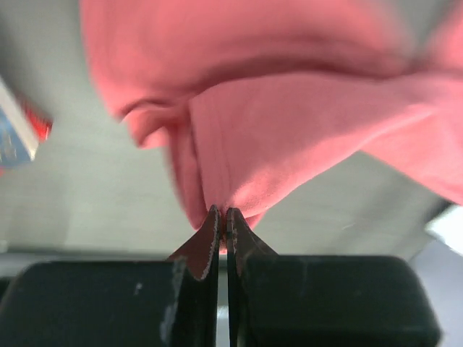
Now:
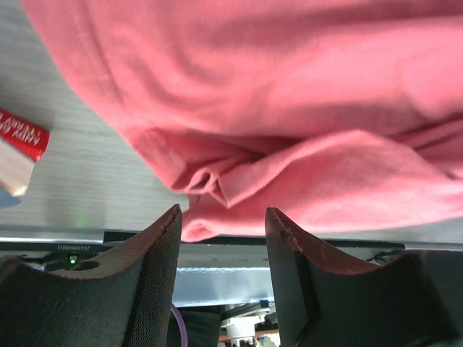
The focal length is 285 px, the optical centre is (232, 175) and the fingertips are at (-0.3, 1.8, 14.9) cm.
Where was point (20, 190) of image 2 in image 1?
[32, 151]
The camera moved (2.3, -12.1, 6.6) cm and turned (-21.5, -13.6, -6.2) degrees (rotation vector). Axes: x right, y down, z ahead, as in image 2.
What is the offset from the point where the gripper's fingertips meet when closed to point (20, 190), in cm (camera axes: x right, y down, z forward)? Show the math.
In image 1: (32, 151)
Lens distortion: small
Without the rotation = (32, 151) rotated by (21.5, 13.6, 6.2) degrees = (113, 26)
Parallax in y = 26 - 190 = -164 px
Pixels from centre = 26 - 175 = -149 px
Depth = (focal length * move down - pixels from centre * move ahead) / parallax = (285 * (-12.1) - (-149) * 6.6) / (-164) = (-3448.5 - (-983.4)) / (-164) = -2465.1 / (-164) = 15.0 cm
Right of the camera ~ -11.3 cm
Down from the camera ~ 0.8 cm
From the fingertips = (right, down, depth) - fingertips = (-11.3, 0.8, 15.0) - (-0.3, 1.8, 14.9) = (-11.0, -1.0, 0.1) cm
Between the fingers? no
